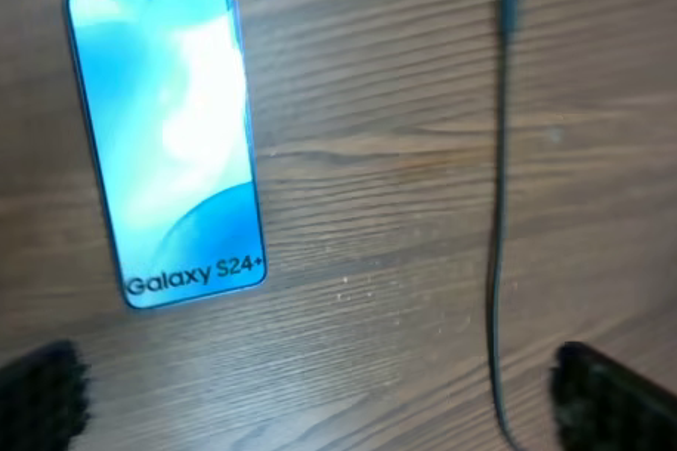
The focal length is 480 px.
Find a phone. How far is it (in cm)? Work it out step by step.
Pixel: (151, 25)
Edge pixels: (91, 147), (249, 121)
Apparent size = √((249 − 91)² + (147 − 121)²) = 160 px
Actual size ≈ 7.7 cm
Depth = focal length × actual size ÷ apparent size = 480 × 7.7 ÷ 160 = 23.1 cm
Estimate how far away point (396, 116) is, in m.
0.284
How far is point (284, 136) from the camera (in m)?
0.265
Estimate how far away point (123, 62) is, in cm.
22.6
